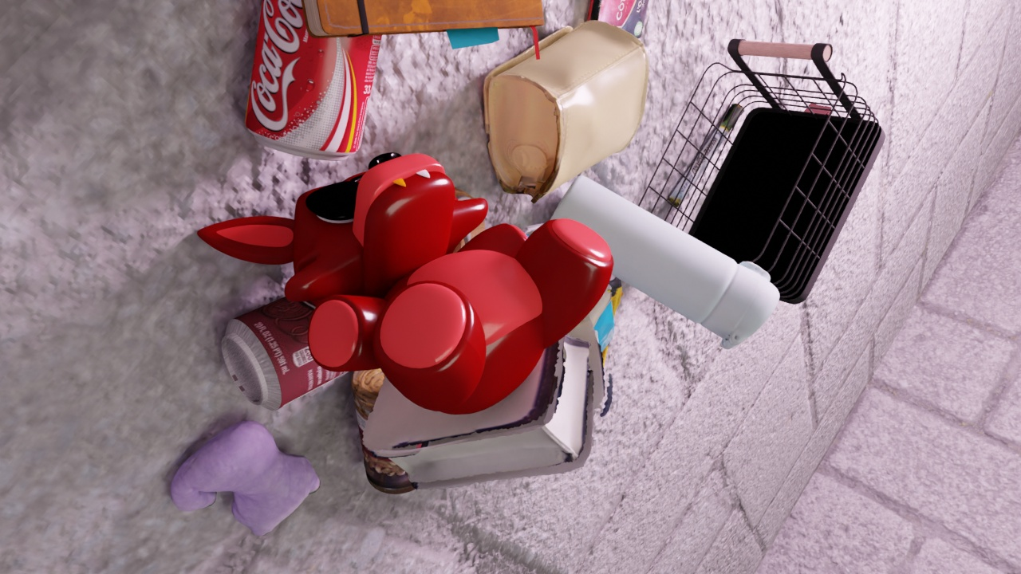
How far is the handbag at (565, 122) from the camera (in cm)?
57.7
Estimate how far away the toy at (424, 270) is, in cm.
42.1
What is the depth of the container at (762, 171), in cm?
75.9
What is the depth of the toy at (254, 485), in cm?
51.1
